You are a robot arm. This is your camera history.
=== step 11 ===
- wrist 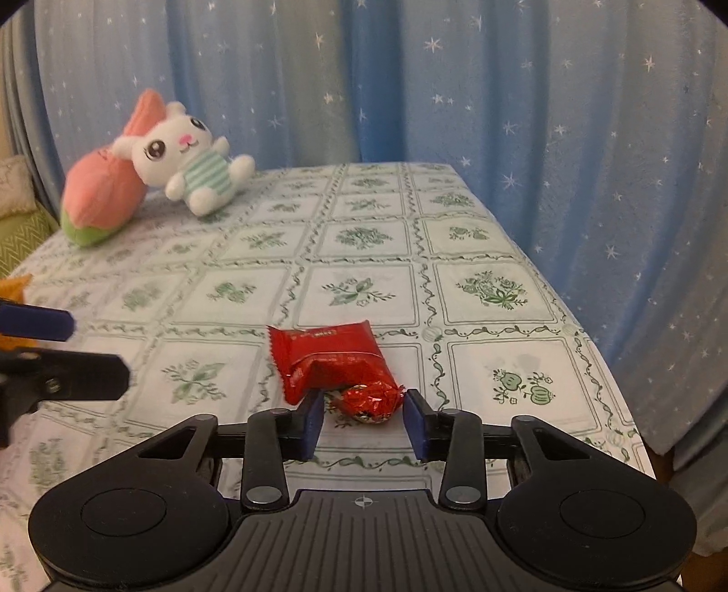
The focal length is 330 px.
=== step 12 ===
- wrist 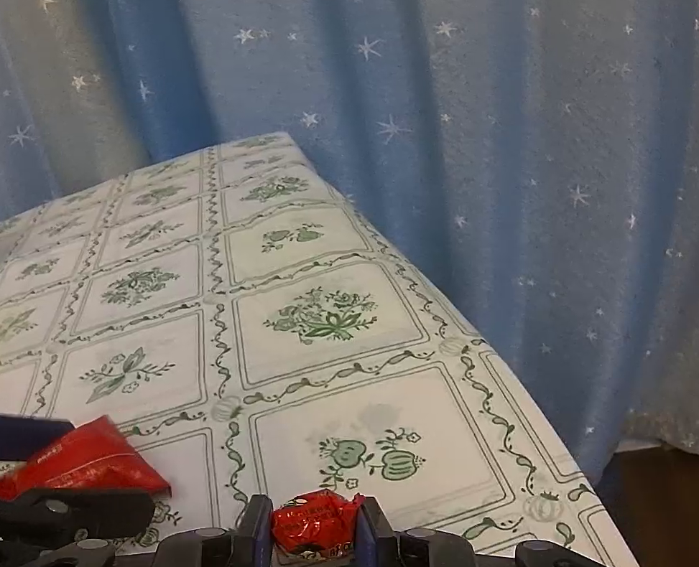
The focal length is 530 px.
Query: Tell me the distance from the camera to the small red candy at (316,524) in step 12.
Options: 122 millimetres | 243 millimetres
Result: 122 millimetres
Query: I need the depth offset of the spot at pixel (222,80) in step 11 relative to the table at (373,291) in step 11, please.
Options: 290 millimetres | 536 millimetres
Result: 290 millimetres
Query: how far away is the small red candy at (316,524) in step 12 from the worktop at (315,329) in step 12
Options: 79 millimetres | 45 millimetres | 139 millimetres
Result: 139 millimetres
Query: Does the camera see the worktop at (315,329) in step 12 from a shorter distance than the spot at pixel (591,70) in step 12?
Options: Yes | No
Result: Yes
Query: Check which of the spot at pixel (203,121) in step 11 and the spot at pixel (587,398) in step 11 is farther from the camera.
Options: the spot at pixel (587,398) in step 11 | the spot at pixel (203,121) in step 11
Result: the spot at pixel (203,121) in step 11
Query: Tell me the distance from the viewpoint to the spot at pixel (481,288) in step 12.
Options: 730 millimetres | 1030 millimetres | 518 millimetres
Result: 730 millimetres
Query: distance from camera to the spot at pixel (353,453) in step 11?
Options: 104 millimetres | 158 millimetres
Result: 158 millimetres
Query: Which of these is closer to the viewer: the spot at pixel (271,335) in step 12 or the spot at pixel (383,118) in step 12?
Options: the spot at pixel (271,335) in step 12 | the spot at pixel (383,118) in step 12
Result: the spot at pixel (271,335) in step 12
